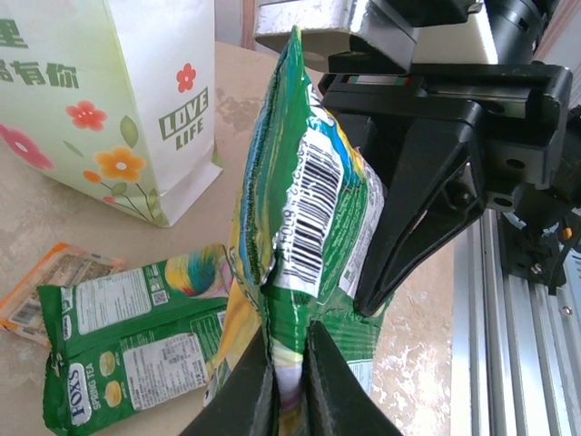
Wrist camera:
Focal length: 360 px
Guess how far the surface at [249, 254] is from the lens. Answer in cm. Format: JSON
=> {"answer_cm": 8.0}
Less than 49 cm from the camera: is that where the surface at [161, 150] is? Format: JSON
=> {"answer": true}
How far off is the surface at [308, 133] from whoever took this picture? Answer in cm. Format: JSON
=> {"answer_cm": 7.8}
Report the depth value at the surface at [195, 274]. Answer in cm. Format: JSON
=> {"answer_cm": 33.7}
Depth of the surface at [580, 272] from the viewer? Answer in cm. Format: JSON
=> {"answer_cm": 42.3}
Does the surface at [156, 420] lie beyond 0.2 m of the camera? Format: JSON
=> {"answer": true}
